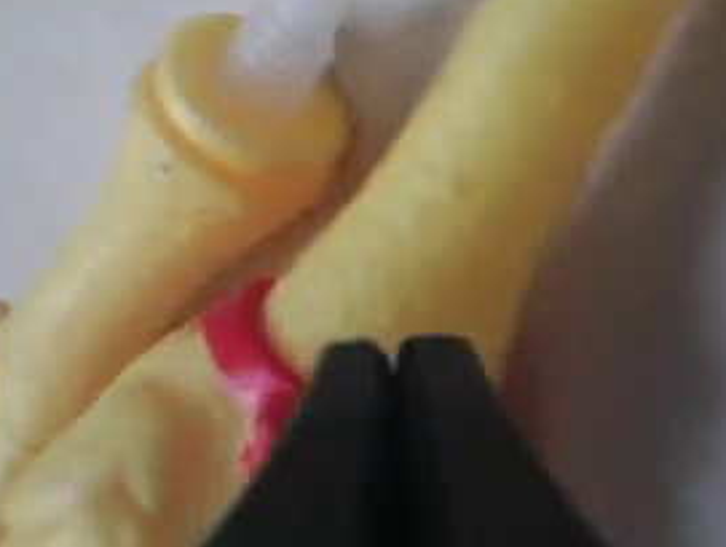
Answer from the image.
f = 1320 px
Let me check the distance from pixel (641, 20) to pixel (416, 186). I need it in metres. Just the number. 0.038
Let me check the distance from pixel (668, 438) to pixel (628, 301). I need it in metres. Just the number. 0.021
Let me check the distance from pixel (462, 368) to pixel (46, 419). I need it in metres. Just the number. 0.175
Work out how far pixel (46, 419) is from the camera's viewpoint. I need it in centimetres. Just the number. 26.9
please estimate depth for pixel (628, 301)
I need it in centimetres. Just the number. 21.0
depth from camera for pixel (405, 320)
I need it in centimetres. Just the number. 18.3
